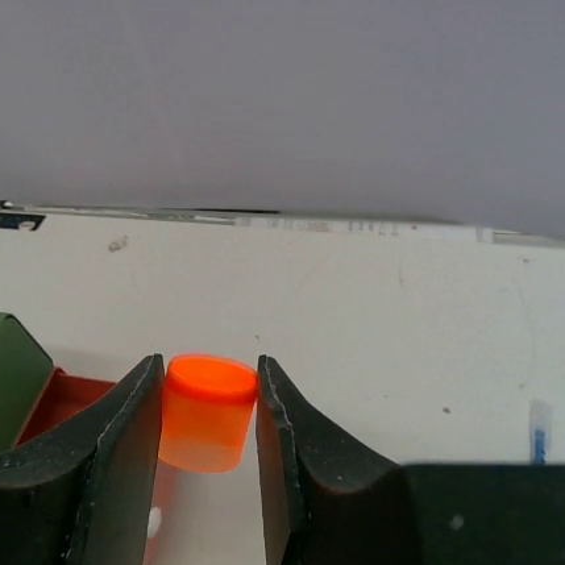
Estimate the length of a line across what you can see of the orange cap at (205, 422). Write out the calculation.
Actual size ≈ 3.3 cm
Edges: (198, 470), (215, 356)
Size in pixels = sqrt((215 - 198)^2 + (470 - 356)^2) = 115 px
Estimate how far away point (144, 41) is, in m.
0.561
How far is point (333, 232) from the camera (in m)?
0.650
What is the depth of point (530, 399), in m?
0.468
